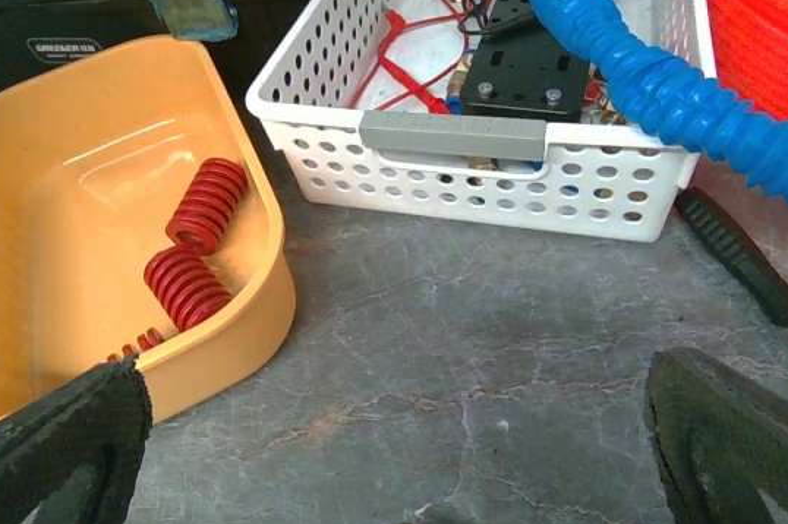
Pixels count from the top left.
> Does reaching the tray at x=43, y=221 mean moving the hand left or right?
left
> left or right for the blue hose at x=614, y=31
right
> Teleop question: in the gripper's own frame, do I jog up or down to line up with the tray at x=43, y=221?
down
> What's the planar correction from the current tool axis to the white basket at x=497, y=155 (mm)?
right by 47 mm, down by 22 mm
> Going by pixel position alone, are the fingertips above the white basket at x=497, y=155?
no
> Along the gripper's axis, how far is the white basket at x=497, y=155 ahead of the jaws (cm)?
14.8 cm
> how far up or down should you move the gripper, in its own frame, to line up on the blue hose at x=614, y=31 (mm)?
up by 28 mm
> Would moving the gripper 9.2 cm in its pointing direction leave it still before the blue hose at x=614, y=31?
yes
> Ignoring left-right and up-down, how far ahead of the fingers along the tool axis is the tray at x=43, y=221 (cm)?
23.6 cm
